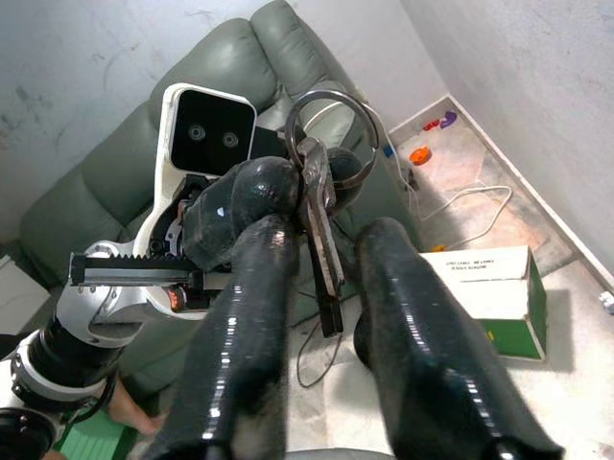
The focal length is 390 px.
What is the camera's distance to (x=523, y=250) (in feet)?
2.700

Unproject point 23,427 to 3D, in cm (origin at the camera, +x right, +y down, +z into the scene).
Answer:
(-19.6, 14.1, 26.7)

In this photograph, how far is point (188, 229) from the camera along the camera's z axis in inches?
6.27

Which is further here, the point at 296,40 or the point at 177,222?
the point at 296,40

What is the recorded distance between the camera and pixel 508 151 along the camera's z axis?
100.2 cm

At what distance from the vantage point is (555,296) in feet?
2.818

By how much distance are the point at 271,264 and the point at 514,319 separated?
80.4 cm

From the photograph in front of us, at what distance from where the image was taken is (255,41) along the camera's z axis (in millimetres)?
1131

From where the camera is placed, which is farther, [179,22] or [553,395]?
[179,22]

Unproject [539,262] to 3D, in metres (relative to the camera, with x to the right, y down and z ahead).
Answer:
(0.546, 0.090, 0.913)

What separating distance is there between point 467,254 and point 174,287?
0.828 m

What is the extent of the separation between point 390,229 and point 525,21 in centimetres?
52.8

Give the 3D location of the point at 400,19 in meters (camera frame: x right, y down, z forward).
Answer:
(0.284, -0.630, 1.193)

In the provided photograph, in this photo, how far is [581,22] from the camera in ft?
1.203

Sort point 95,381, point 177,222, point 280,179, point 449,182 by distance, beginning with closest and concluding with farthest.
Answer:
point 280,179
point 177,222
point 95,381
point 449,182

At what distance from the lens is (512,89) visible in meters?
0.700

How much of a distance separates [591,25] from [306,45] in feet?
2.868

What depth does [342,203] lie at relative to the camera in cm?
13.5

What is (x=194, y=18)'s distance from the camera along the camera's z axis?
1.149 m

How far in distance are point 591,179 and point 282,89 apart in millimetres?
847

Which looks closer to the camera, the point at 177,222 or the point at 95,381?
the point at 177,222

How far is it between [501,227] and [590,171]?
484mm

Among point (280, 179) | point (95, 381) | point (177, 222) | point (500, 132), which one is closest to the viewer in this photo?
point (280, 179)
